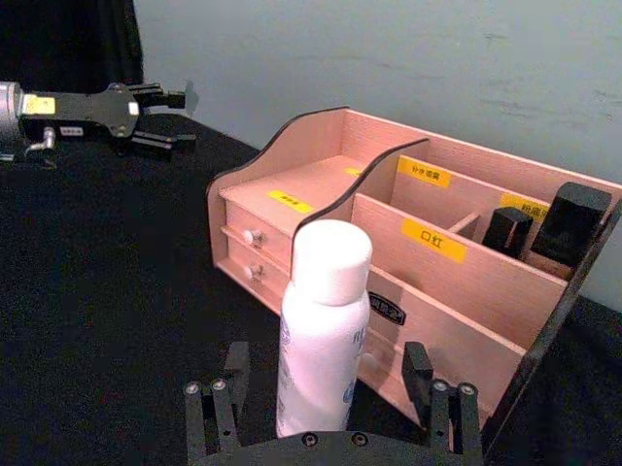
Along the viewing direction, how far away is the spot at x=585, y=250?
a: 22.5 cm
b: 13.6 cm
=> a
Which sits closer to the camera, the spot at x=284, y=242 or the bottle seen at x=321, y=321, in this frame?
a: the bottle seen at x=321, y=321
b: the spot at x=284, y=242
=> a
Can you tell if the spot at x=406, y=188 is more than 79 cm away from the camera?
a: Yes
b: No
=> b
